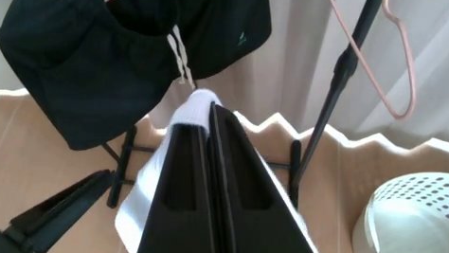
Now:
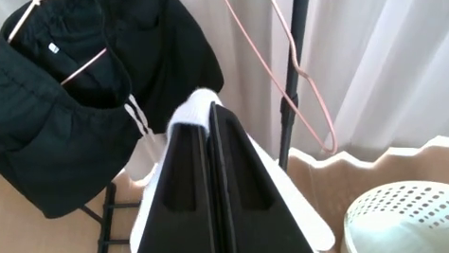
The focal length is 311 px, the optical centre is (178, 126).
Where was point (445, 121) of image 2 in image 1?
out of view
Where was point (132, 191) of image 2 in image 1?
[151, 138]
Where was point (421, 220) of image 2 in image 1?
[448, 215]
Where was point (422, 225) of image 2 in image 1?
[447, 220]
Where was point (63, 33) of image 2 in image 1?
out of view
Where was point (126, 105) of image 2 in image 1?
[169, 36]
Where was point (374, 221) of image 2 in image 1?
[396, 207]
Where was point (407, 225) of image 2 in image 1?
[431, 217]
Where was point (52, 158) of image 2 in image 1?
[84, 83]
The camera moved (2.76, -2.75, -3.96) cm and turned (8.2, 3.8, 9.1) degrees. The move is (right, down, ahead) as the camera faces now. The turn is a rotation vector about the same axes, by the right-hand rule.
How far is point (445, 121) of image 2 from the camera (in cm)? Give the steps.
Same point in image 1: out of view, so can't triangulate
Depth ≈ 107.1 cm
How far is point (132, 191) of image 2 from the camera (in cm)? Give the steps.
Same point in image 1: (151, 138)
Lens distortion: small
Without the rotation = (151, 138) rotated by (-8.2, -3.8, -9.1) degrees = (135, 189)
Parallax in x = 135 - 132 = 3 px, too small to triangulate
Depth ≈ 150.8 cm
